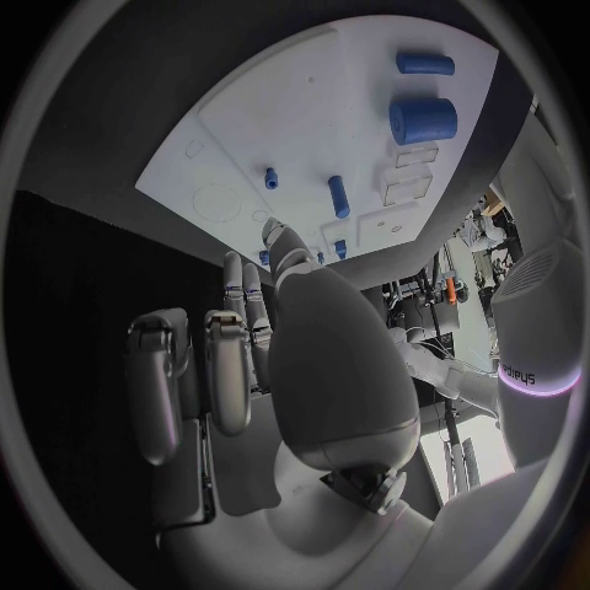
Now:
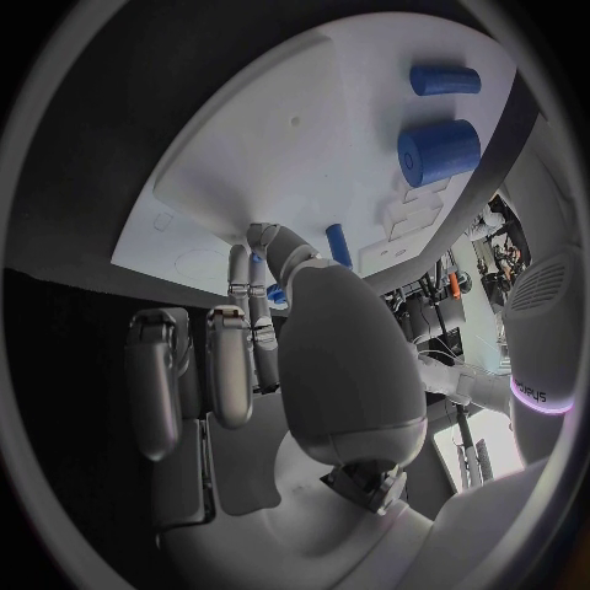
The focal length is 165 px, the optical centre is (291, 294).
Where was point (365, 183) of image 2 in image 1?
[363, 145]
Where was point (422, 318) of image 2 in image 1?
[417, 314]
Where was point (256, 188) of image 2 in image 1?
[277, 128]
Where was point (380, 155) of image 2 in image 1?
[375, 121]
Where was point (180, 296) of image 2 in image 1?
[188, 241]
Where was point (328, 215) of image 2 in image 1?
[331, 166]
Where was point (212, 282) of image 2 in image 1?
[223, 226]
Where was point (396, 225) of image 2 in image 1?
[390, 188]
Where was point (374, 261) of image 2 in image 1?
[371, 232]
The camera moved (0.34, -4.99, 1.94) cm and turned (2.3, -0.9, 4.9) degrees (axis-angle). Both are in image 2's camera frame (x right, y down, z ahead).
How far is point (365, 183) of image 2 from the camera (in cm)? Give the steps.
In image 1: (363, 145)
Lens distortion: too large to triangulate
Estimated depth ≈ 12.1 cm
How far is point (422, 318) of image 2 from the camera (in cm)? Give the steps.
In image 1: (417, 314)
Lens distortion: too large to triangulate
Estimated depth ≈ 124.0 cm
